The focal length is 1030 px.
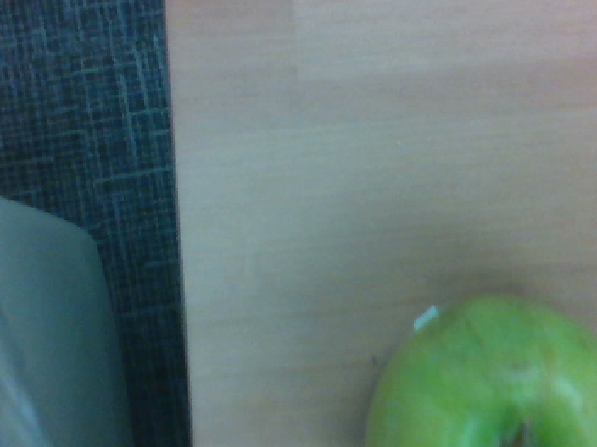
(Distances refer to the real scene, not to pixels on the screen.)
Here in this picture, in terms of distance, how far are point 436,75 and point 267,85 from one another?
0.141ft

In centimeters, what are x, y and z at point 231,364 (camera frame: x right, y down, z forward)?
(-1.7, 3.6, 25.8)

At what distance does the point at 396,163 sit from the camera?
26.0cm

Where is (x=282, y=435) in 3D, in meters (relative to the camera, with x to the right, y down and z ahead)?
(-0.004, 0.054, 0.257)

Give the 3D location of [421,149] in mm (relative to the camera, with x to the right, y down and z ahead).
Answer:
(31, -19, 260)

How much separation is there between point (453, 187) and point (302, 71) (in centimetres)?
4.8

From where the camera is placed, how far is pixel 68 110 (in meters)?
0.743

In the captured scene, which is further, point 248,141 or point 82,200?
point 82,200

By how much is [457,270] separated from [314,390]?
47 millimetres

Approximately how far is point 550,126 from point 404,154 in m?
0.038

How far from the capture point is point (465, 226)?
10.20 inches

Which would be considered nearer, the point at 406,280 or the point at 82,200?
the point at 406,280

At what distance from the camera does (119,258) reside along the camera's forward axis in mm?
739

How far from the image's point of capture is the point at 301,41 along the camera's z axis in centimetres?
26.2

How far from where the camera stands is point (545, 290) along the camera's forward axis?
0.257 m

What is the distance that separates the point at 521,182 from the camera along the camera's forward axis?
260 mm

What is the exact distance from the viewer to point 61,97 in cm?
74.4

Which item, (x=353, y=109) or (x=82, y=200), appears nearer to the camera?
(x=353, y=109)

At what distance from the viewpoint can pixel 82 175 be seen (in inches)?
29.19

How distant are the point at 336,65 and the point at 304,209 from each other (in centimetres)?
3.8

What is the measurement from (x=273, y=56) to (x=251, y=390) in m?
0.085
